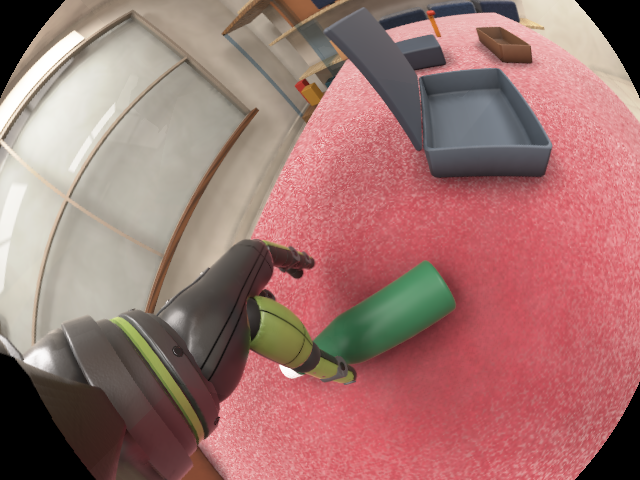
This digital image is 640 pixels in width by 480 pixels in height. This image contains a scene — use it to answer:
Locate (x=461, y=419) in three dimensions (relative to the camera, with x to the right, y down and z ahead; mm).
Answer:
(124, 158, 106)

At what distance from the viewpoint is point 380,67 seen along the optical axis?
156 mm

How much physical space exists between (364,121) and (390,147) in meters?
0.120

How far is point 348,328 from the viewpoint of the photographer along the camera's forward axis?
16.3 cm

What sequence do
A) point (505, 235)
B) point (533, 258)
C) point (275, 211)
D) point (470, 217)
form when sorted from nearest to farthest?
point (533, 258) < point (505, 235) < point (470, 217) < point (275, 211)

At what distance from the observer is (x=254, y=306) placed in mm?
92

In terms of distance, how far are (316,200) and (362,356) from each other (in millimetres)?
249

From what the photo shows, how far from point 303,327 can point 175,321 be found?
6.6 centimetres

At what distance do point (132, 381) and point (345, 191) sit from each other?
1.034 feet

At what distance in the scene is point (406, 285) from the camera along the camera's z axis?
15.3cm

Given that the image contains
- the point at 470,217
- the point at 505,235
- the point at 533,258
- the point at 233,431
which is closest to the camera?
the point at 533,258

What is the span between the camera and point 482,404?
10.3 cm

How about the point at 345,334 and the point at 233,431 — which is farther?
the point at 233,431

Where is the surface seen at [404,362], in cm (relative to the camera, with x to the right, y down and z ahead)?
(8.0, 11.6, 16.5)

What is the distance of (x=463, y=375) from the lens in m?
0.128

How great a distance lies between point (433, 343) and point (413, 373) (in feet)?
0.111

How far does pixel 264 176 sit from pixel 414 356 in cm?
213.7

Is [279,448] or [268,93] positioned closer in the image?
[279,448]

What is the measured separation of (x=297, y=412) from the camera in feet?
0.630

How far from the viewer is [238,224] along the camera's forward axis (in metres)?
1.901

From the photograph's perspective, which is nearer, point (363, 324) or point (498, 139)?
point (363, 324)

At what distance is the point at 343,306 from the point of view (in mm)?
231

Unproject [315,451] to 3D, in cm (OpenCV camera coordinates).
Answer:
(-0.5, 24.1, 15.4)
